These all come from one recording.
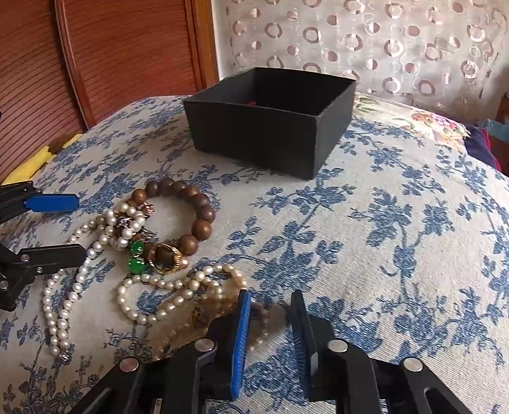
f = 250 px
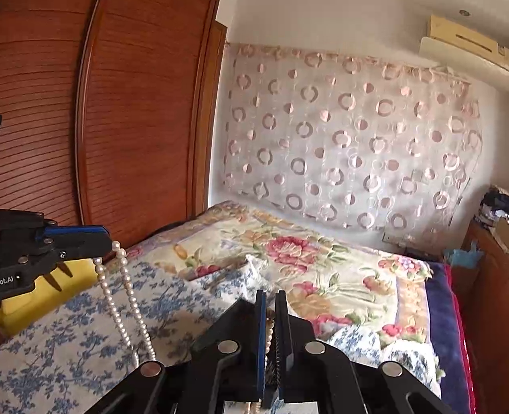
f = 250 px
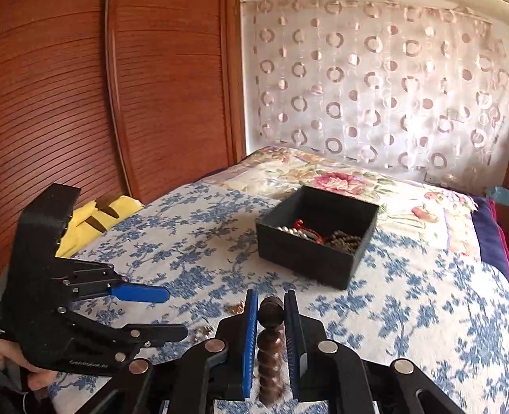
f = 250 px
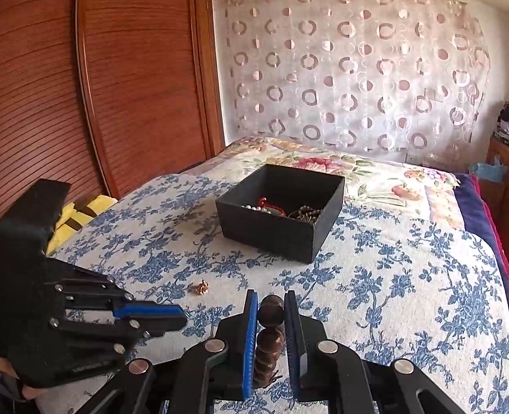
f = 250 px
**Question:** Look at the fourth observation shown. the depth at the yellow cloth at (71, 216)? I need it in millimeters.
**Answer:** The yellow cloth at (71, 216) sits about 602 millimetres away.

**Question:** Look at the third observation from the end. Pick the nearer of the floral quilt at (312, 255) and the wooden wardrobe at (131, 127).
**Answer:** The closer one is the wooden wardrobe.

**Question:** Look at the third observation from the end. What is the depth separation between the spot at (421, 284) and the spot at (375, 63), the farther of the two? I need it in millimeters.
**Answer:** My estimate is 598 millimetres.

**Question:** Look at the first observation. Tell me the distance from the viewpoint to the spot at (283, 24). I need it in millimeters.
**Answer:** I'd say 1627 millimetres.

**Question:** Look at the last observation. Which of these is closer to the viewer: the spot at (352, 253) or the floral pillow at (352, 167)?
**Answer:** The spot at (352, 253) is closest.

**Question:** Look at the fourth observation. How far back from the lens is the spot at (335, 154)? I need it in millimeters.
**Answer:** 1325 millimetres from the camera.

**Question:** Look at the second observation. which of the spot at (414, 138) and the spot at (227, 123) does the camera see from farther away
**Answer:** It would be the spot at (227, 123).

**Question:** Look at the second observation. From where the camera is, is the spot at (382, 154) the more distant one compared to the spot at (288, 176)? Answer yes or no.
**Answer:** no

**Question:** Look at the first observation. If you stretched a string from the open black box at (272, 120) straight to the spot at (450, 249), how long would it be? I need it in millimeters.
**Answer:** Approximately 161 millimetres.

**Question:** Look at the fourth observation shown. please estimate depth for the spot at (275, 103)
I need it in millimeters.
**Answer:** Somewhere near 2121 millimetres.

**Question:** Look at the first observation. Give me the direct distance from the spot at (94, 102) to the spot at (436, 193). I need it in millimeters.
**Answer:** My estimate is 1064 millimetres.

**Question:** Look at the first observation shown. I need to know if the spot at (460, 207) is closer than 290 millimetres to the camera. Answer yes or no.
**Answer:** yes

